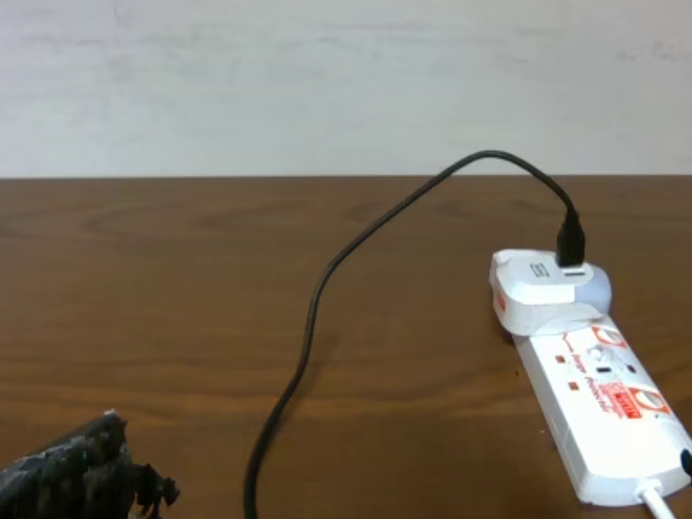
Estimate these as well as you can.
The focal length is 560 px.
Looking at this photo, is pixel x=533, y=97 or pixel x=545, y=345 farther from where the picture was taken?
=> Pixel x=533, y=97.
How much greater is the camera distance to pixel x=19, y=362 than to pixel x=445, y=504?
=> 10.5cm.
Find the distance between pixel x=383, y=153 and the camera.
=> 61.6cm.
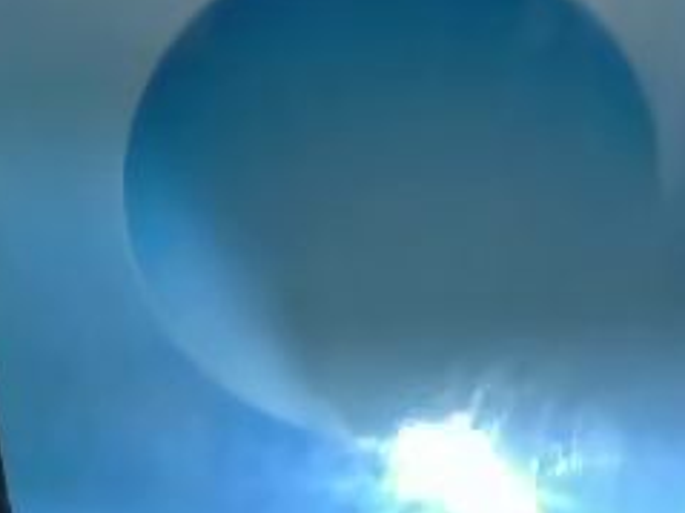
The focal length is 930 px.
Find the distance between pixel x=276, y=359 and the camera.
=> 8.7cm.
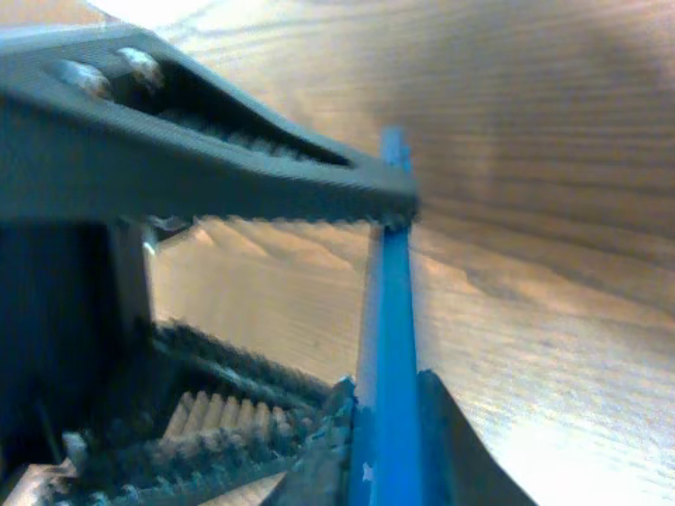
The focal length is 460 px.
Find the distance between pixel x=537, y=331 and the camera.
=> 20.8cm.
